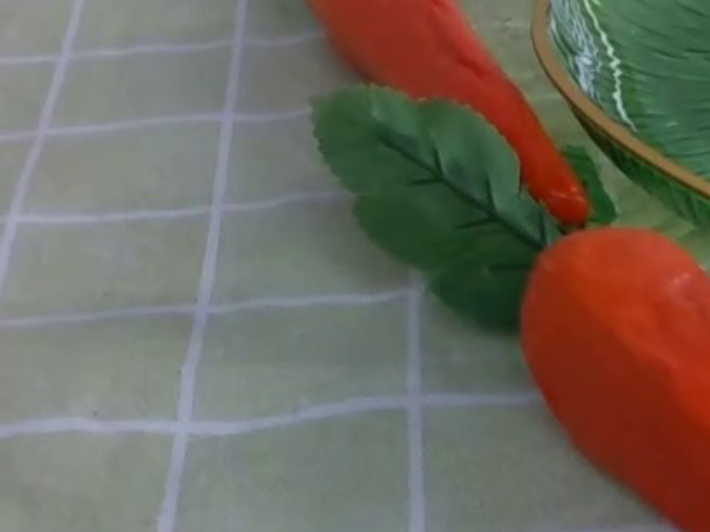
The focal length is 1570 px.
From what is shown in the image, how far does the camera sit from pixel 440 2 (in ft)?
1.27

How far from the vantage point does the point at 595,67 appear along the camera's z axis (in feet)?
1.27

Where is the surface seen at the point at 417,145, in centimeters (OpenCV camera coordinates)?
(1.3, -2.5, 33.3)

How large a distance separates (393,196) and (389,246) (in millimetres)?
13

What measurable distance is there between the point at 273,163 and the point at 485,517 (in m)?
0.14

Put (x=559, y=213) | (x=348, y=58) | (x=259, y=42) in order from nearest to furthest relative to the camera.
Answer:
(x=559, y=213) → (x=348, y=58) → (x=259, y=42)

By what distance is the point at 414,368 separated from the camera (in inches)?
13.04

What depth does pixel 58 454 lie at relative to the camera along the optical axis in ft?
1.07

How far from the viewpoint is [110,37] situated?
460mm

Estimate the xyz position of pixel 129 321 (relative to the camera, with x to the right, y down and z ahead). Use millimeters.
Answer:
(-49, 13, 356)

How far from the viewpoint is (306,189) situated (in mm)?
389

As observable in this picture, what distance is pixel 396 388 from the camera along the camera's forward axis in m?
0.33

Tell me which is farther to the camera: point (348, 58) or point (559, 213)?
point (348, 58)

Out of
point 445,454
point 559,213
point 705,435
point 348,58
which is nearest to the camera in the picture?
point 705,435

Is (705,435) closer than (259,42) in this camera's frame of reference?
Yes

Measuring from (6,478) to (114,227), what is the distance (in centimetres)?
8.3

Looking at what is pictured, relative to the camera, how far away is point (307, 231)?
376 millimetres

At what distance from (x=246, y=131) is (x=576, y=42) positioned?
8.8 centimetres

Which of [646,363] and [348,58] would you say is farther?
[348,58]

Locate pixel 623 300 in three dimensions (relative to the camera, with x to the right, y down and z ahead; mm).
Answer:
(49, 6, 286)

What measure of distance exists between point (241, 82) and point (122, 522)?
0.16 meters

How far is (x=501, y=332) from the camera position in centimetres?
33.6
